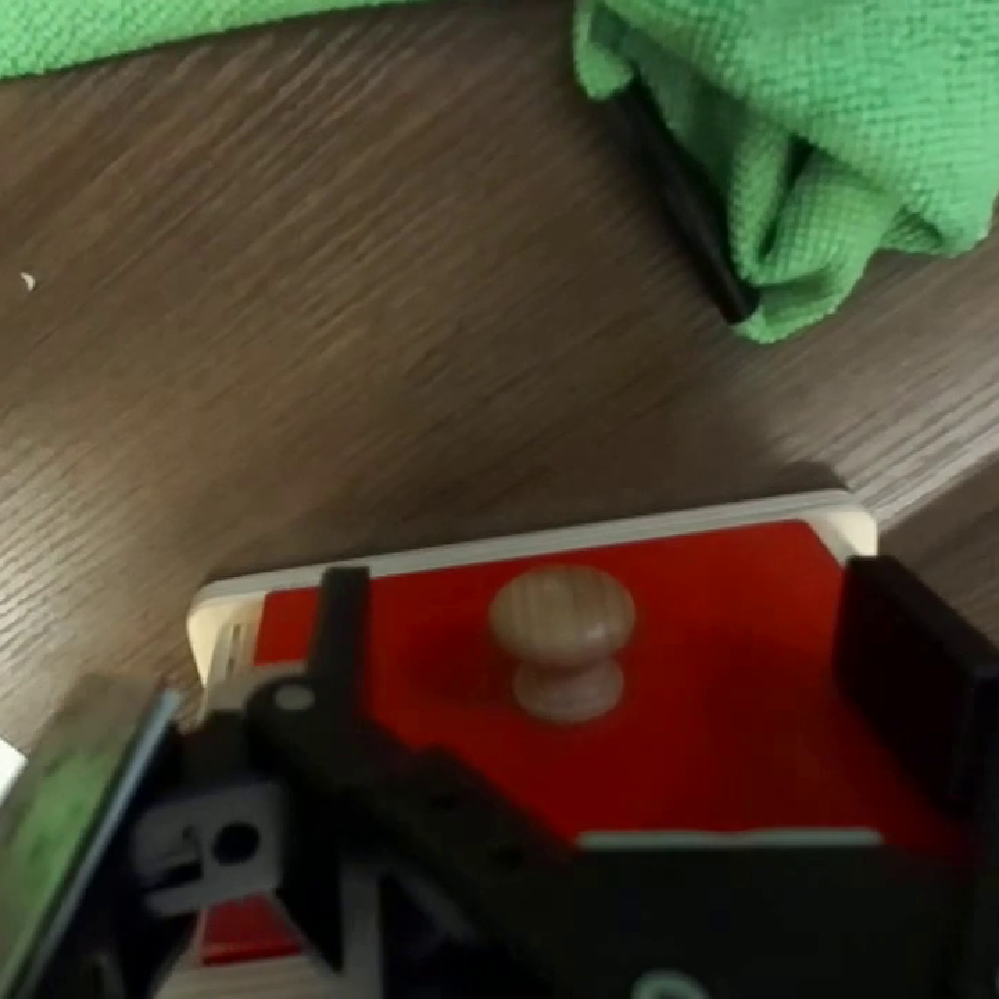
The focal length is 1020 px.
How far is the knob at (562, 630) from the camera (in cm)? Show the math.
Actual size ≈ 2.7 cm
Endpoints: (562, 565), (562, 726)
Size in the image = 726 - 565 = 161 px
Distance = focal length * actual size / size in the image = 1020 * 2.7 / 161 = 17.1 cm
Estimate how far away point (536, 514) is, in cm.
21.9
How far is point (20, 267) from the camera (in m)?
0.192
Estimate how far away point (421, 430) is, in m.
0.209
